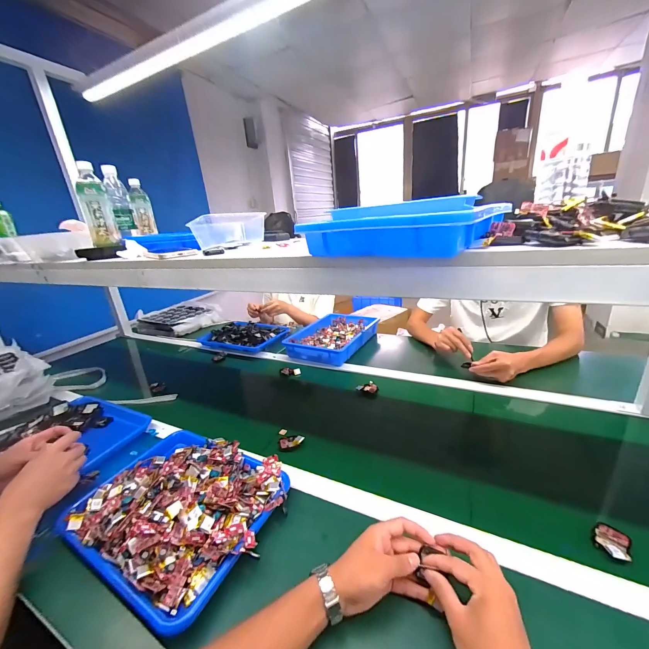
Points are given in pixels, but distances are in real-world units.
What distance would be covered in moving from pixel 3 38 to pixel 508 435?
7.251 ft

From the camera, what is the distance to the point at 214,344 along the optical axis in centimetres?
114.6

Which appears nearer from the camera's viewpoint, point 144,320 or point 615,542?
point 615,542

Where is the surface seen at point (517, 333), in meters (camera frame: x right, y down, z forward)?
(0.645, 0.029, 0.985)

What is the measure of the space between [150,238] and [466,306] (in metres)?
1.03

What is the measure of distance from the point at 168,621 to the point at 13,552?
0.26m

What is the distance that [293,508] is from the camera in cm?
49.8

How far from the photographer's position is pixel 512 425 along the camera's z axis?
1.09m

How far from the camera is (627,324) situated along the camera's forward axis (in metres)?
2.04

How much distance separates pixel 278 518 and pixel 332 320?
83.5cm

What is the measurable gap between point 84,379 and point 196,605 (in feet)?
3.34

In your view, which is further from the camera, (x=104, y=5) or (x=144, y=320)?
(x=104, y=5)

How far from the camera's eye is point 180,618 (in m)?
0.35

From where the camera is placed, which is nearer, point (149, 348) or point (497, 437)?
point (497, 437)

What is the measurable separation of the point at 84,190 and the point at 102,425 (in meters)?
0.57

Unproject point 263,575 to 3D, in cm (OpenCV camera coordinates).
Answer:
(-8.9, 36.6, 42.8)

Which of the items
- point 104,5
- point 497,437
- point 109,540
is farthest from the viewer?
point 104,5

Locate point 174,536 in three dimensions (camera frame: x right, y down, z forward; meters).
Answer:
(-0.214, 0.302, 0.419)

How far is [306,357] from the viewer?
3.296 ft

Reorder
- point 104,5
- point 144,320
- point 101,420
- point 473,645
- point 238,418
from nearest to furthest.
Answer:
point 473,645
point 101,420
point 238,418
point 144,320
point 104,5

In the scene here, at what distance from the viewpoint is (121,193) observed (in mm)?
776

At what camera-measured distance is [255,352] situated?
108.3 cm

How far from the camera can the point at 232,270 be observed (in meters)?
0.56
